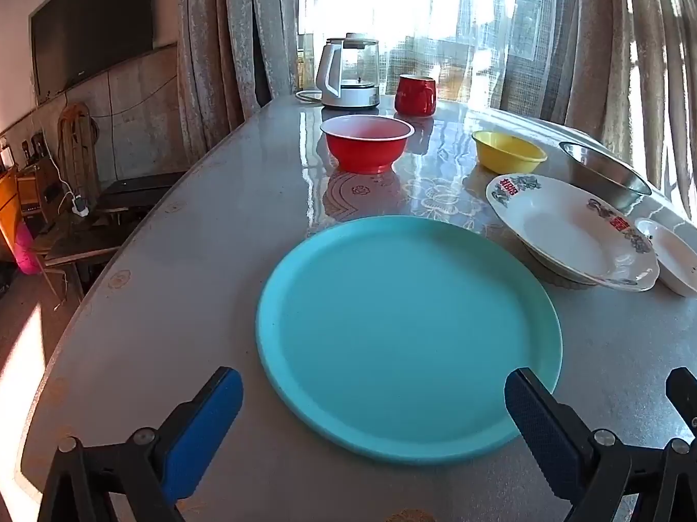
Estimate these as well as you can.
[request] need width of the red bowl at 365,143
(in cm) Just the number.
[reply] 9.1
[request] Judging from the image, how far is the teal plate at 394,328 from the steel bowl at 596,173? (in cm) Just the number.
[reply] 37.3
[request] Can you tell me whether the red mug at 416,90 or the steel bowl at 596,173 is closer to the camera?
[reply] steel bowl
